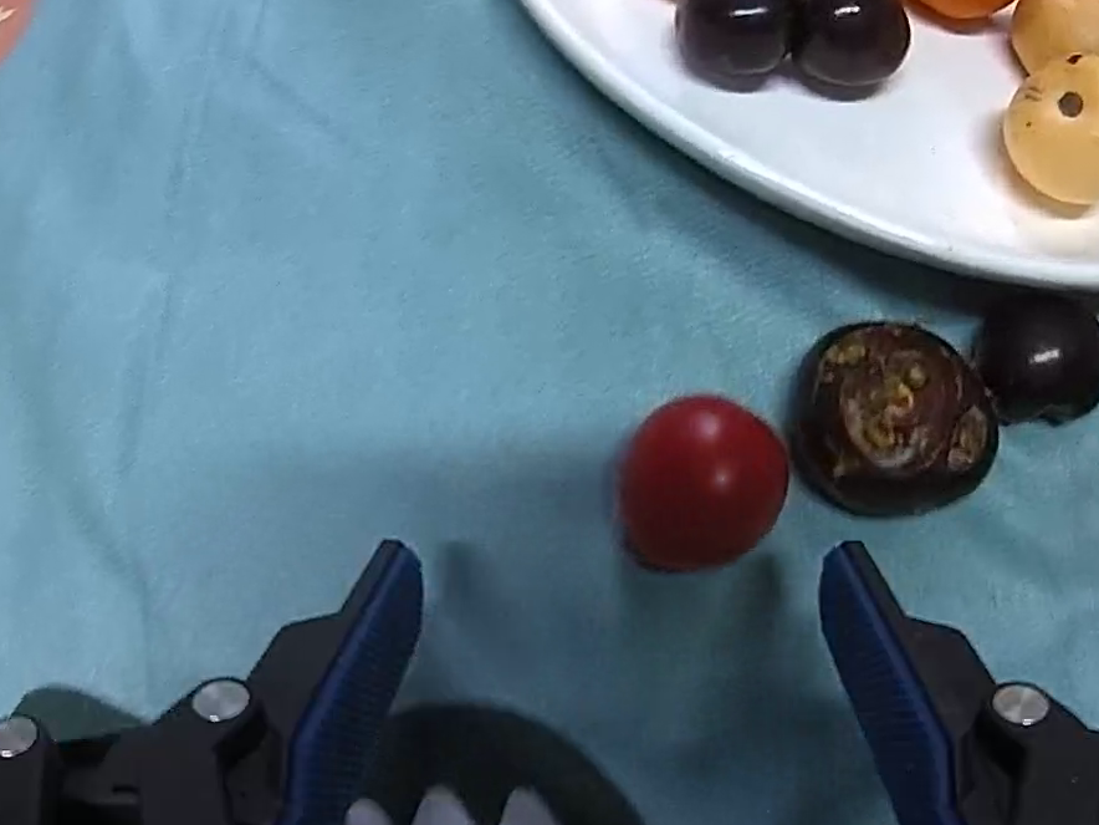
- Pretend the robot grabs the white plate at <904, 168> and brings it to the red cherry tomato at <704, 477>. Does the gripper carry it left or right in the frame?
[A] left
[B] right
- A
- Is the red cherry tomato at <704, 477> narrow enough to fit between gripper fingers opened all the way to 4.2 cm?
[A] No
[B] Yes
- B
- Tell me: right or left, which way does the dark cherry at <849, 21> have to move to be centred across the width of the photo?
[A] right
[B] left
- B
